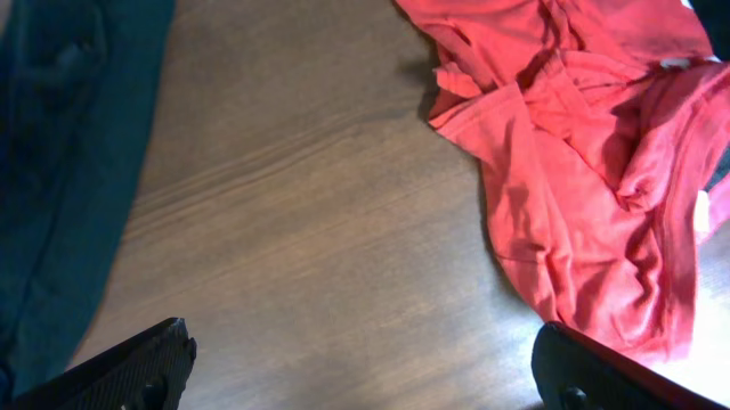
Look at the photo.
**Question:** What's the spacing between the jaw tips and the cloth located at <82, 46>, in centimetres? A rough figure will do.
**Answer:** 42

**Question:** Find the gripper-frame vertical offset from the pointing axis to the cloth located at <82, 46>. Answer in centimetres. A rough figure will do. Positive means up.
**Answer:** 6

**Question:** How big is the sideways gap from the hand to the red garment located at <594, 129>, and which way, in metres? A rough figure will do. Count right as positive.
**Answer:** 0.20

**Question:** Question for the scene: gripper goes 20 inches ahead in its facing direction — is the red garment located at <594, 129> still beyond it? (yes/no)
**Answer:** no

